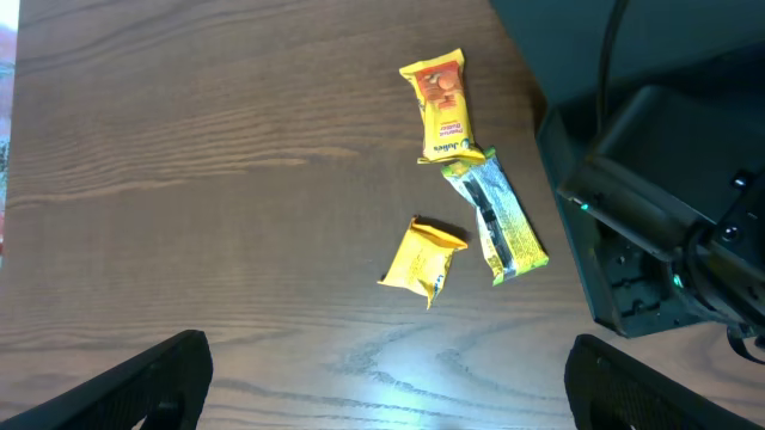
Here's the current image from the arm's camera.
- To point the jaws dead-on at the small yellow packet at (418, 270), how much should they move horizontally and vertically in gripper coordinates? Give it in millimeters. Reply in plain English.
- Go 31 millimeters to the right and 133 millimeters down.
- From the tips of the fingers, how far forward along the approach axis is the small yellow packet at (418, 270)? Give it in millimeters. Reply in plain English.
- Roughly 231 millimeters.
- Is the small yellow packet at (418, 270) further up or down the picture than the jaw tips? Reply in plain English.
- In the picture, the small yellow packet at (418, 270) appears further up.
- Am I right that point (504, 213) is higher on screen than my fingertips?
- Yes.
